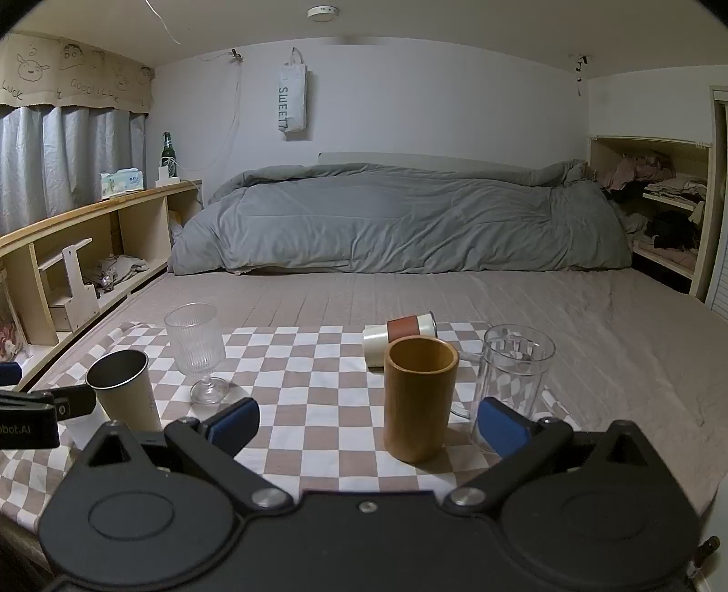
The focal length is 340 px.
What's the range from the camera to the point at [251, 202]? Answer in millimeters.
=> 1137
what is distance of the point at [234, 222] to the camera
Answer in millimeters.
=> 1080
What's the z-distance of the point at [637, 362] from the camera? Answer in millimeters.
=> 598
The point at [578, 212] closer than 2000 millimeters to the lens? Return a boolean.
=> True
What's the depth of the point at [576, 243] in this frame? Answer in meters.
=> 1.152
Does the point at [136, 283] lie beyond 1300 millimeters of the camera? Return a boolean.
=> False
